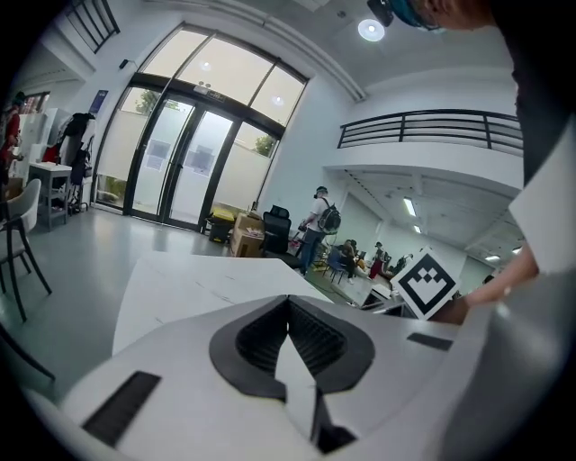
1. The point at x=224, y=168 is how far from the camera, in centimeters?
242.7
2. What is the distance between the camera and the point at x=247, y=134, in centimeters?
241.4
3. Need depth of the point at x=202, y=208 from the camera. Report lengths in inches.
94.9
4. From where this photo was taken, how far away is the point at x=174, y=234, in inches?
79.2
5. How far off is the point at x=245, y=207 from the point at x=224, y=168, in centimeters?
90.8
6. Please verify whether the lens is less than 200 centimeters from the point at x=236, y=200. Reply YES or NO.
NO
